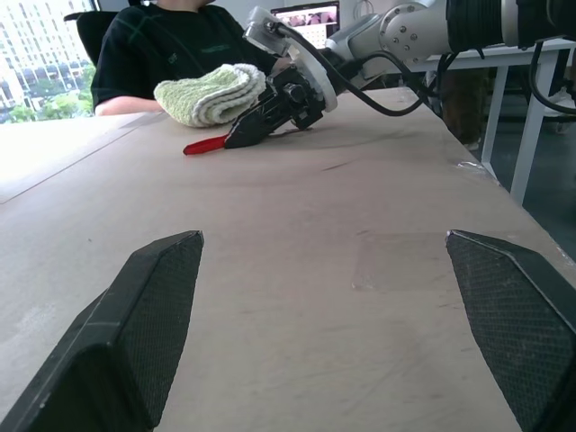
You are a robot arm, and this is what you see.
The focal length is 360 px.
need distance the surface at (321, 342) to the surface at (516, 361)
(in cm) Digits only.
7.6
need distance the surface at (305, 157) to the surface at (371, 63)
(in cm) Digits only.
14.0
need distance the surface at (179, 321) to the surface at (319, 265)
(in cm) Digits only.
10.4
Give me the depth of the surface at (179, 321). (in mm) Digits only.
82
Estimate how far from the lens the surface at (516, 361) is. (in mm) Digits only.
70
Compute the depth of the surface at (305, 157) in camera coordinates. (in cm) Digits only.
30.9
